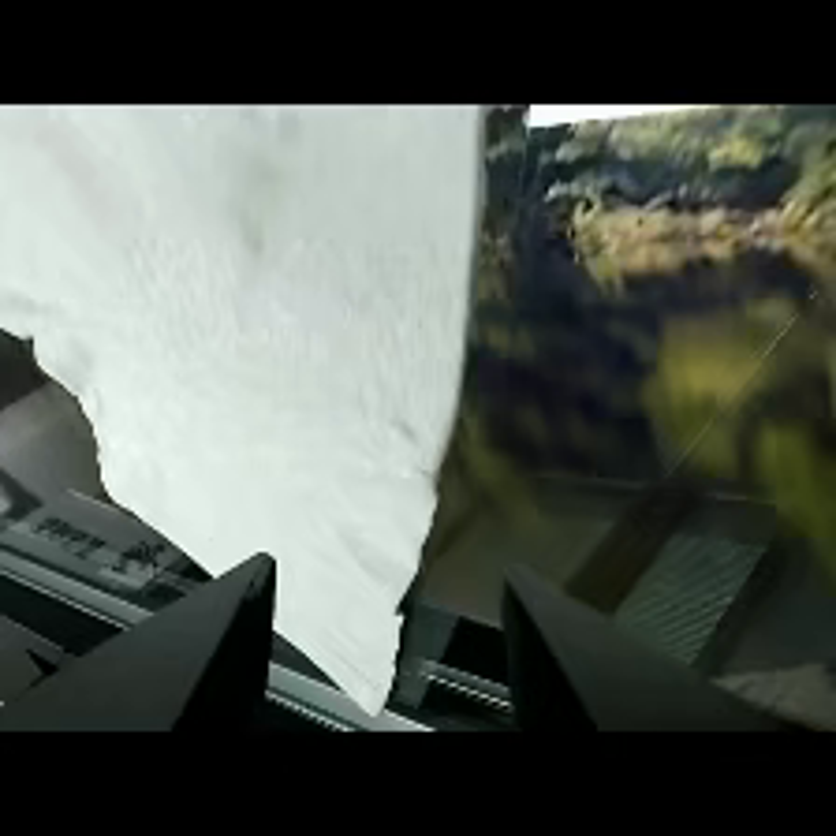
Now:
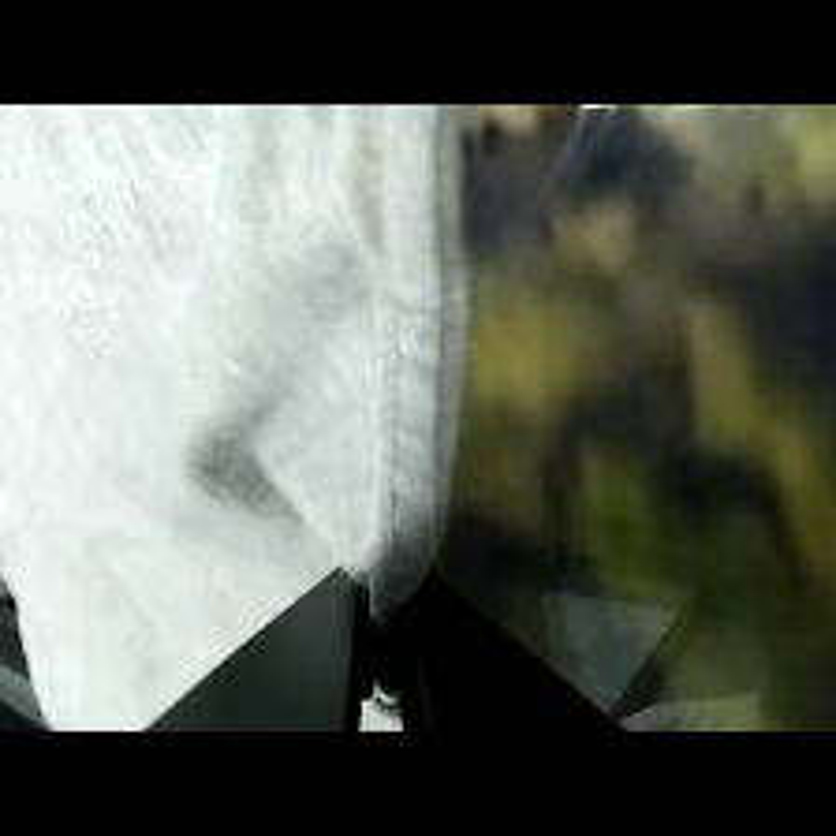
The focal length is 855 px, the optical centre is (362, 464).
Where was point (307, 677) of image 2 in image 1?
on the gripper
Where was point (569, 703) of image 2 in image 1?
on the gripper
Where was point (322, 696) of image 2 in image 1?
on the gripper
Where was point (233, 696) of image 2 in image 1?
on the gripper
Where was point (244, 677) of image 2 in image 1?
on the gripper
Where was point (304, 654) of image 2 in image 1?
on the gripper
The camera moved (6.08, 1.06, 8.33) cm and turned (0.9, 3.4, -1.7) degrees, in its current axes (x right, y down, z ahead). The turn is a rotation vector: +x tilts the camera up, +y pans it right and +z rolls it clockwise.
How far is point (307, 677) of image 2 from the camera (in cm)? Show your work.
Match in image 1: it moves with the camera, so can't triangulate
Estimated depth ~ 11.1 cm
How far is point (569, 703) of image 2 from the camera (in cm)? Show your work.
Match in image 1: it moves with the camera, so can't triangulate
Estimated depth ~ 10.5 cm
